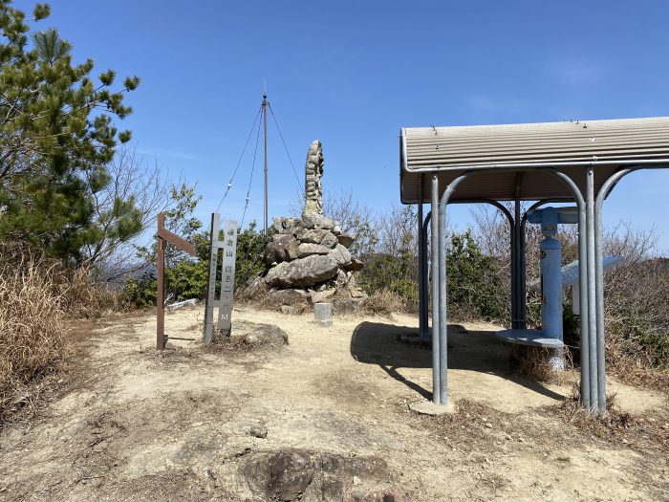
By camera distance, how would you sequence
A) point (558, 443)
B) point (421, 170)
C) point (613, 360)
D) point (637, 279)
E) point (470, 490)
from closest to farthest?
point (470, 490), point (558, 443), point (421, 170), point (613, 360), point (637, 279)

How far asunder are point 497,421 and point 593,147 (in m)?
2.77

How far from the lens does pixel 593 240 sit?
449 cm

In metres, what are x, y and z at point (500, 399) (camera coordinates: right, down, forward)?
(1.74, 1.56, 4.89)

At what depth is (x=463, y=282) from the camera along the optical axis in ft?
37.8

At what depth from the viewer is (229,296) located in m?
6.70

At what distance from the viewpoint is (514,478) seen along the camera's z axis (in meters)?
3.39

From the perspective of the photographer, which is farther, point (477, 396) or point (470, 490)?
point (477, 396)

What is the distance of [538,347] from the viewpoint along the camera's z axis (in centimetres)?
560

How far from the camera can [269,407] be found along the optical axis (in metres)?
4.29

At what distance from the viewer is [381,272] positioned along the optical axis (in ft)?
46.5

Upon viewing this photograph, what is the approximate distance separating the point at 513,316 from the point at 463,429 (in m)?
3.50

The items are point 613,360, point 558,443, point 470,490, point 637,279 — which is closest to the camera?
point 470,490

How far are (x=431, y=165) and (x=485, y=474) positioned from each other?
2839mm

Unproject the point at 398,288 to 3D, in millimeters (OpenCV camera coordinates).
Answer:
(1780, 1044, 13008)

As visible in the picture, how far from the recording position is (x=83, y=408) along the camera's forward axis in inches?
169

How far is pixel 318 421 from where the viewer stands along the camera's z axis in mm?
4094

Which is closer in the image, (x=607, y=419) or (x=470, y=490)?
(x=470, y=490)

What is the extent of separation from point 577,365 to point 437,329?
2638 mm

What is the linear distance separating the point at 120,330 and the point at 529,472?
6.43 metres

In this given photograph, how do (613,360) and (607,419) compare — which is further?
(613,360)

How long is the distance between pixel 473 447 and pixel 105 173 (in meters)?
8.26

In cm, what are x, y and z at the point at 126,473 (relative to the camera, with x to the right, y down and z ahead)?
(-146, 157, 327)
